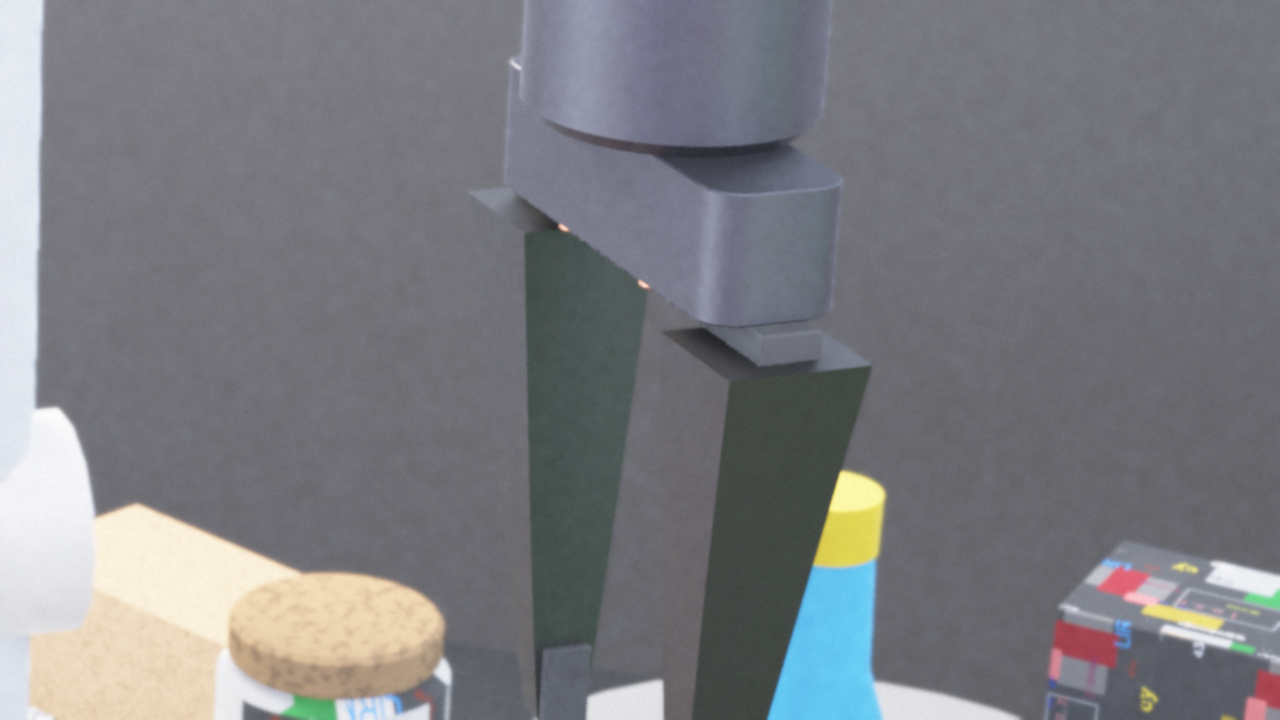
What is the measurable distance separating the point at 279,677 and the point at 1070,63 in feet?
1.819

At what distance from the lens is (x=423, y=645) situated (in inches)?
50.88

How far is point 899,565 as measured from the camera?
1785 mm

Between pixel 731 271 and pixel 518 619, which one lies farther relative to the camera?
pixel 518 619

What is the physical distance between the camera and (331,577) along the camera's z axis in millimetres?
1336

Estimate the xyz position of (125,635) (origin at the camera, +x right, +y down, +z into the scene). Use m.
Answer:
(-0.185, 0.099, 1.436)

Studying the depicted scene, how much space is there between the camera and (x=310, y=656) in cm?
127.7

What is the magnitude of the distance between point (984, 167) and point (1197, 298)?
10.7cm

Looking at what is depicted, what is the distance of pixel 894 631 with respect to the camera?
1796 millimetres

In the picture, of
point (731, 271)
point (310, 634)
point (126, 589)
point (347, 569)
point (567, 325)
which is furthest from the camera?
point (347, 569)

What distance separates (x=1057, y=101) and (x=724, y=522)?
99.9 cm

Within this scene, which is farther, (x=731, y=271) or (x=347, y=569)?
(x=347, y=569)

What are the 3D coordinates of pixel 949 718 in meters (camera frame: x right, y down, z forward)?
(0.116, 0.134, 1.495)

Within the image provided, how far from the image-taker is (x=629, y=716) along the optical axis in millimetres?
1478

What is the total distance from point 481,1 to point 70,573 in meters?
0.555

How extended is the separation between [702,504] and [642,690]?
77.8 centimetres

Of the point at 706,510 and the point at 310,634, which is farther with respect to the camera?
the point at 310,634

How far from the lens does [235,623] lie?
1.297 meters

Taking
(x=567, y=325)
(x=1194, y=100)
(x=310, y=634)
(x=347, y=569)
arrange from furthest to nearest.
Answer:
(x=347, y=569)
(x=1194, y=100)
(x=310, y=634)
(x=567, y=325)

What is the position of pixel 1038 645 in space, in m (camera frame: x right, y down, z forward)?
(0.178, 0.127, 1.779)

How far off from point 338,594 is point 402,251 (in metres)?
0.494

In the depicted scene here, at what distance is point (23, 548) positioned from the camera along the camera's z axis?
1.247 metres

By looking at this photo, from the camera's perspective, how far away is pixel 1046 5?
1.684 metres
